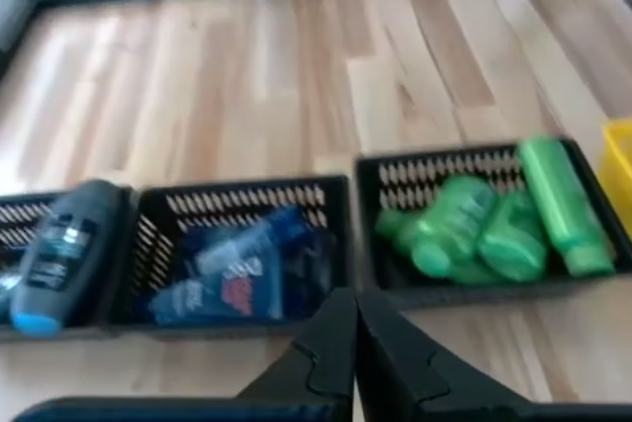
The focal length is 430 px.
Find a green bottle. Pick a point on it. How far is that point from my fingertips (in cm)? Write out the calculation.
Where the fingertips would meet: pixel (352, 318), depth ≈ 11.0 cm
Green bottle: pixel (573, 226), depth ≈ 25.9 cm
Ahead = object depth − fingertip depth = 25.9 − 11.0 = 14.9 cm
Right of the fingertips ≈ 14.8 cm
Down from the fingertips ≈ -3.0 cm
Straight-line distance = √(ahead² + right² + down²) = √(14.9² + 14.8² + (-3.0)²) = 21.2 cm
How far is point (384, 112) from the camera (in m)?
0.424
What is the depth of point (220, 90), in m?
0.471
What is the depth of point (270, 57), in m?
0.495
